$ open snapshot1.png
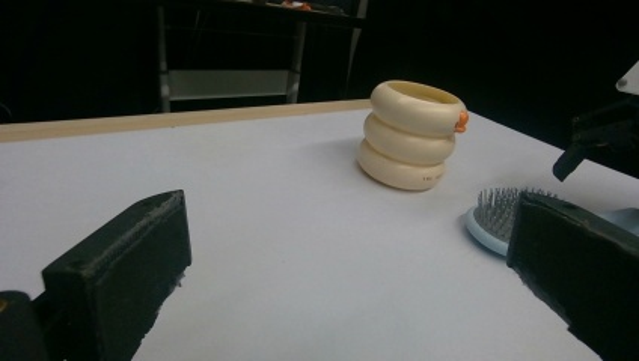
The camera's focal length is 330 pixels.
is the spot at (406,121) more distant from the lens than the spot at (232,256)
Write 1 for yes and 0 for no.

1

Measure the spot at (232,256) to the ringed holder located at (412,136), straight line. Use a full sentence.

As the crow flies, the spot at (232,256) to the ringed holder located at (412,136) is 0.207 meters.

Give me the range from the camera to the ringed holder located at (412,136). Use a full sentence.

The range from the camera to the ringed holder located at (412,136) is 0.329 meters.

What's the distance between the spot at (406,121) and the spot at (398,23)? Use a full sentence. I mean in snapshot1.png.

The distance of the spot at (406,121) from the spot at (398,23) is about 1.396 meters.

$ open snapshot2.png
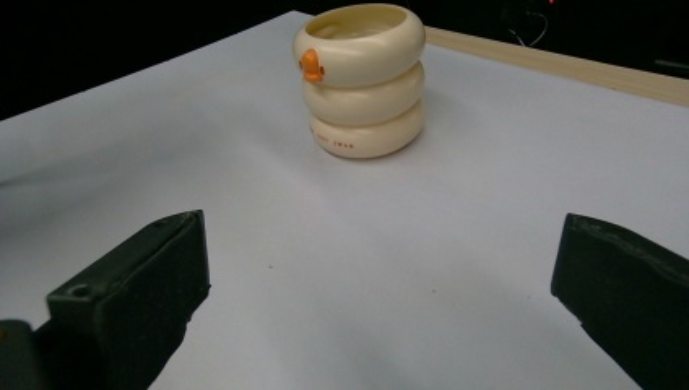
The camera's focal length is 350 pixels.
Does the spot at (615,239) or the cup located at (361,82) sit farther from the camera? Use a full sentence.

In this photo, of the spot at (615,239) and the cup located at (361,82), the more distant one is the cup located at (361,82).

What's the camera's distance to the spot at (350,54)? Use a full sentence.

From where the picture was taken, the spot at (350,54) is about 0.239 meters away.

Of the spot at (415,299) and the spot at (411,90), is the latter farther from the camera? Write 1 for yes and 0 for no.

1

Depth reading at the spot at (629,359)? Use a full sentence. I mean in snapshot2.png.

The distance from the camera to the spot at (629,359) is 0.072 meters.

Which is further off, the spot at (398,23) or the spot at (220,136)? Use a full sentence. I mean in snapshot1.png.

Comparing how far the spot at (398,23) and the spot at (220,136) are from the camera, the farther is the spot at (398,23).

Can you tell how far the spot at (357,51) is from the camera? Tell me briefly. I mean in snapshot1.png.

The camera depth at the spot at (357,51) is 1.669 meters.

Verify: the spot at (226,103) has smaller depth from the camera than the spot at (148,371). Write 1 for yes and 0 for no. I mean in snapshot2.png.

0

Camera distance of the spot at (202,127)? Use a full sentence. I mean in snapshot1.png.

Measured from the camera, the spot at (202,127) is 0.414 meters away.

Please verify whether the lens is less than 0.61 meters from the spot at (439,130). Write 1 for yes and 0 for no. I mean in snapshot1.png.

1

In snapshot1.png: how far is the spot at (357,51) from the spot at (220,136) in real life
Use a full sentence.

The Euclidean distance from the spot at (220,136) to the spot at (357,51) measures 1.439 meters.

